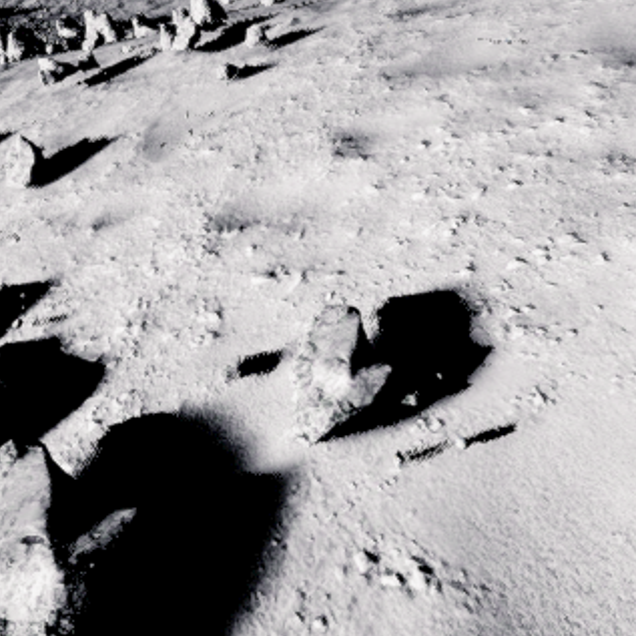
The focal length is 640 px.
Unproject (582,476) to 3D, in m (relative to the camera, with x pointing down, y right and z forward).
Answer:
(0.54, 0.90, 2.09)

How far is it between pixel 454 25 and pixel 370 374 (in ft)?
16.2

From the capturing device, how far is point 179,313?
3.84 meters

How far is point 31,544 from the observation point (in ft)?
7.28

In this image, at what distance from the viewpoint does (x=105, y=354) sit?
3802 mm

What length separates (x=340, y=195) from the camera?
14.0 ft

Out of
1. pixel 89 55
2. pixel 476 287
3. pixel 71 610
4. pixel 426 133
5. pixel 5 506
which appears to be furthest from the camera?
pixel 89 55

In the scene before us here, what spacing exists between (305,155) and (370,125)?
0.53m

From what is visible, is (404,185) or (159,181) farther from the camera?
(159,181)

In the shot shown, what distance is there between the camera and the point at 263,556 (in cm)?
228

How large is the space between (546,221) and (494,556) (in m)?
1.93

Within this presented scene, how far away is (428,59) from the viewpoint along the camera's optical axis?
18.6ft

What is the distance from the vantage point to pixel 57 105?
9.30 metres

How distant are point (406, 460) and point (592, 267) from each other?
1.30 metres

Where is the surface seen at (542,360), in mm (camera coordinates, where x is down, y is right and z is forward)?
(181, 919, 2565)

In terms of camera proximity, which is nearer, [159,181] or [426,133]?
[426,133]

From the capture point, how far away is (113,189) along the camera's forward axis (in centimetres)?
584

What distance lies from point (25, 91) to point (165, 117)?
5.72m

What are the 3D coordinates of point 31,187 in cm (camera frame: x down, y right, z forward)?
(-123, -280, 668)

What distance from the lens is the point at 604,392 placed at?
2.33m

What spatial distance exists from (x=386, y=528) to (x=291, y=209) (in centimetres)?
262

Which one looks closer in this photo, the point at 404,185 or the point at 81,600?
the point at 81,600

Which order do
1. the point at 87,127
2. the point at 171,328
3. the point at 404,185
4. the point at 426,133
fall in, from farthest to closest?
the point at 87,127
the point at 426,133
the point at 404,185
the point at 171,328
